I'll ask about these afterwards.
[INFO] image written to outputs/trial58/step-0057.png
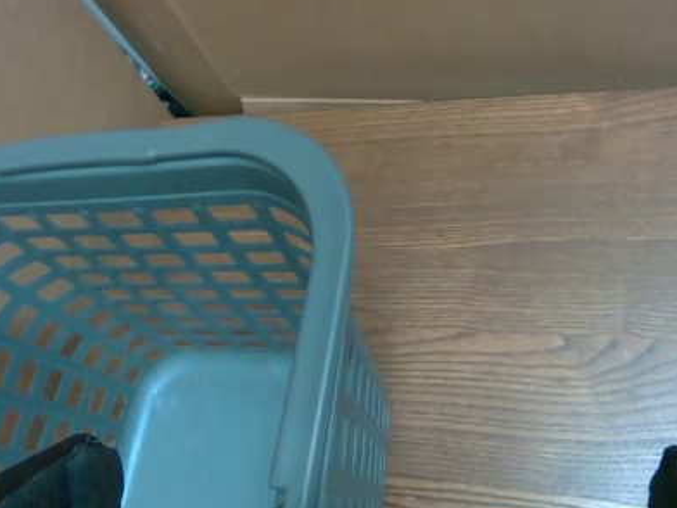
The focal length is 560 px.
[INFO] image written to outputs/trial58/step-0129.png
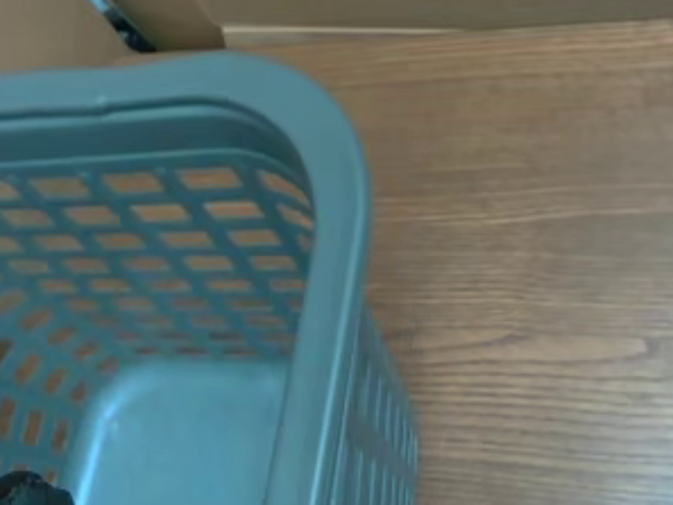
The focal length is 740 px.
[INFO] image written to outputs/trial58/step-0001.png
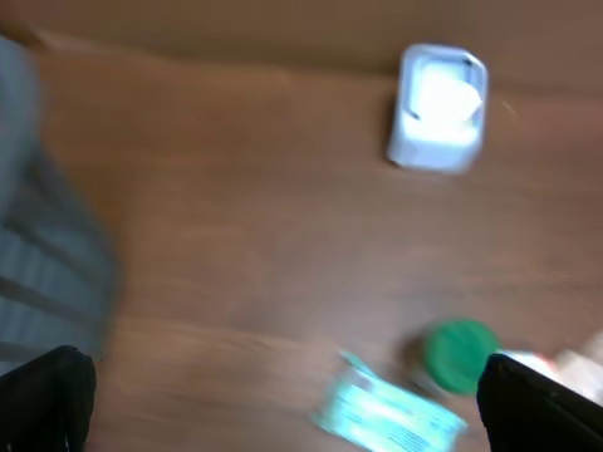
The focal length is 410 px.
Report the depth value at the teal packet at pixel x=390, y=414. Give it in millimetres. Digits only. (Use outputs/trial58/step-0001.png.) 419
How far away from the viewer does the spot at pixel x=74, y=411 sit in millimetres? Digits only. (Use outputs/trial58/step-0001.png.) 88
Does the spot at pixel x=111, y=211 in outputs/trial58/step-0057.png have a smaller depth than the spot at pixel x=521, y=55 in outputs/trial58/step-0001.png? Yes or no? yes
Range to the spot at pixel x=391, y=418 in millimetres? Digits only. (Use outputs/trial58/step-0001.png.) 418
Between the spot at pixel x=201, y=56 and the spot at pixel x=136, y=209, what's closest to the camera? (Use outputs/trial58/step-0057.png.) spot at pixel x=136, y=209
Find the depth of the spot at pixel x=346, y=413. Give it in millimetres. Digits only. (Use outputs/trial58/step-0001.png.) 418
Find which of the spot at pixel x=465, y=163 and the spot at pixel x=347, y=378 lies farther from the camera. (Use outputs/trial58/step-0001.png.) spot at pixel x=465, y=163
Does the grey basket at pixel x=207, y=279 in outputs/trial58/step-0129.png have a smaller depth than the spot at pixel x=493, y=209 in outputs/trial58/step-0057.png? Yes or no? yes
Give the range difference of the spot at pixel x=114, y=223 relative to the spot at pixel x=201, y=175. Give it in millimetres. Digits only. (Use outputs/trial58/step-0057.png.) 53
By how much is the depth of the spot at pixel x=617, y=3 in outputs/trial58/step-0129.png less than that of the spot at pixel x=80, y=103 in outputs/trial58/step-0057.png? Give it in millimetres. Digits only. 85
